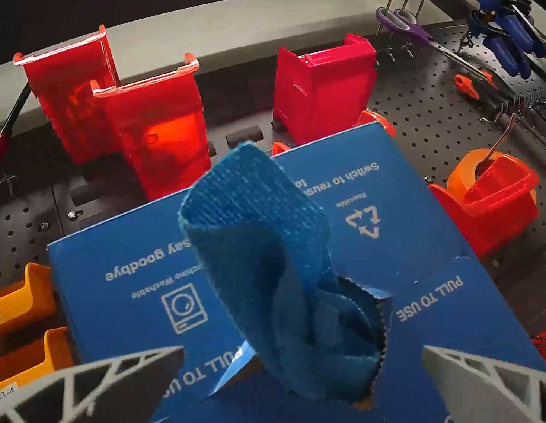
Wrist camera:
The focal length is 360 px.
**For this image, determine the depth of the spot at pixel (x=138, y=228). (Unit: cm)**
16.3 cm from the camera.

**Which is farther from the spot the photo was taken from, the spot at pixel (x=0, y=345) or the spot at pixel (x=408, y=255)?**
Looks like the spot at pixel (x=0, y=345).

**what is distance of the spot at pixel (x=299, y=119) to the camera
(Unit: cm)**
About 48.2 cm.

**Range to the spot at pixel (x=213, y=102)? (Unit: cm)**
57.0 cm from the camera.

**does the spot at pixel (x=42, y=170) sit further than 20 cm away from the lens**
Yes

